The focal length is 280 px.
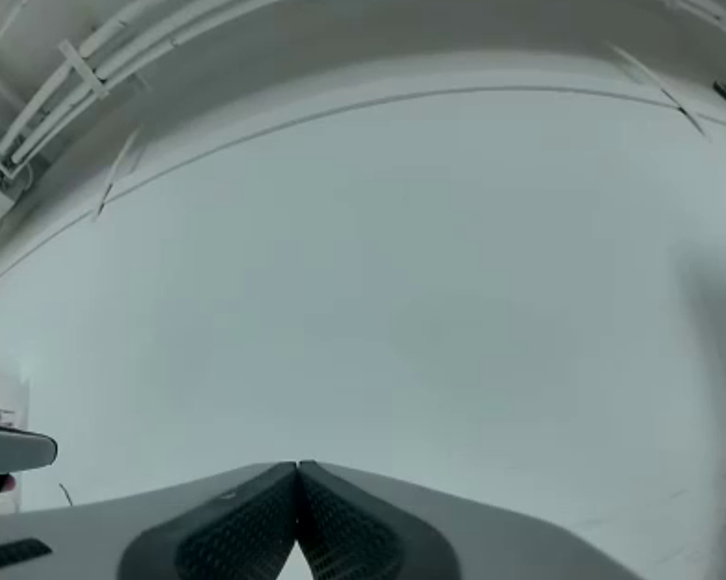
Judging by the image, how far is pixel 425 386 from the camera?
43.8 cm

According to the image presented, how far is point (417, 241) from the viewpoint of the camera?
57.5 centimetres

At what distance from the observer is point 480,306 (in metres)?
0.491

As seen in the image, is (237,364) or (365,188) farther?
(365,188)

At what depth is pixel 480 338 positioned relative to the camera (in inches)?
18.30

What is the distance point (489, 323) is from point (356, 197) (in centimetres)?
40.4

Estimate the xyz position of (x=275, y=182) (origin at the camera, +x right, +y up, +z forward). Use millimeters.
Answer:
(-238, 310, 747)

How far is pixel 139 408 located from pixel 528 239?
915 millimetres

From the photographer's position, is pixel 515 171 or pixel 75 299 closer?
pixel 515 171

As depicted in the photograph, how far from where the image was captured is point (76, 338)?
613mm

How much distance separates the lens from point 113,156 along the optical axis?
132.0 centimetres

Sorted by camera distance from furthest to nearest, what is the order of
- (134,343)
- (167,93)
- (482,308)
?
(167,93), (134,343), (482,308)

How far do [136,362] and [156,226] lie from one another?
487mm

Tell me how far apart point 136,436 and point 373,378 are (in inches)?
21.46

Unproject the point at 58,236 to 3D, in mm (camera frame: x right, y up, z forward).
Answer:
(-1684, 371, 1011)

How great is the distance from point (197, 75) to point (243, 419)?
2.294 m

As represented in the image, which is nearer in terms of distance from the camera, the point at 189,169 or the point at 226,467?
the point at 226,467

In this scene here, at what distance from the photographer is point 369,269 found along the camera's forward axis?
0.559 metres

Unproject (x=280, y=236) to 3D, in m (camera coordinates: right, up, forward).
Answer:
(-0.192, 0.131, 0.643)

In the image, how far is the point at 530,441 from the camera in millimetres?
375

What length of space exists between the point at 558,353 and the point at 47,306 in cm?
170.1

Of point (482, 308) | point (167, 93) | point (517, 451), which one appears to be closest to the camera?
point (517, 451)

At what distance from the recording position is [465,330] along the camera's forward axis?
47.4 cm
